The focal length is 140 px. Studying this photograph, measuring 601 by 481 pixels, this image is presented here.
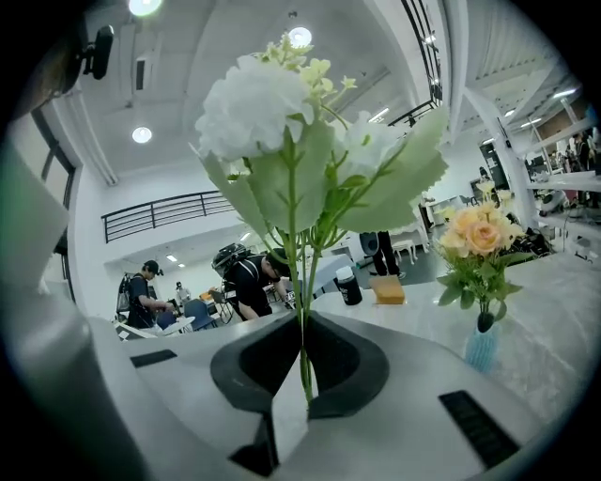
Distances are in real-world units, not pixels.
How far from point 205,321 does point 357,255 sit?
370.4cm

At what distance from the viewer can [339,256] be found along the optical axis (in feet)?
5.462

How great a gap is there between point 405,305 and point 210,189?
5297 mm

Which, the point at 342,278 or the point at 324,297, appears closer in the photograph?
the point at 342,278

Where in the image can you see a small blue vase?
(481, 347)

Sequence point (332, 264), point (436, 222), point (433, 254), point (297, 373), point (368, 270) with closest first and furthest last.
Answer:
1. point (297, 373)
2. point (332, 264)
3. point (433, 254)
4. point (368, 270)
5. point (436, 222)

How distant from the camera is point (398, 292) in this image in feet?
1.496

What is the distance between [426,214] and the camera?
379.7cm

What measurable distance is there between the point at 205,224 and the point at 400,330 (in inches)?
193.39

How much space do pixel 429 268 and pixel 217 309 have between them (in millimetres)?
5030

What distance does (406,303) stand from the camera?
1.365ft

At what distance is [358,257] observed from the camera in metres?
3.629

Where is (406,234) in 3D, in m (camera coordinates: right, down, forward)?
(2.125, -0.177, 2.593)

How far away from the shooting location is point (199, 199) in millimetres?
3742

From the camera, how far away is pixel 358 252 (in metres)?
3.673

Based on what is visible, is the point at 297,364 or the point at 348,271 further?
the point at 348,271

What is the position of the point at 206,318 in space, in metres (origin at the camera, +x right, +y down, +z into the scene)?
(-1.796, 1.376, 2.117)

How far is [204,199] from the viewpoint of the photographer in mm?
3862
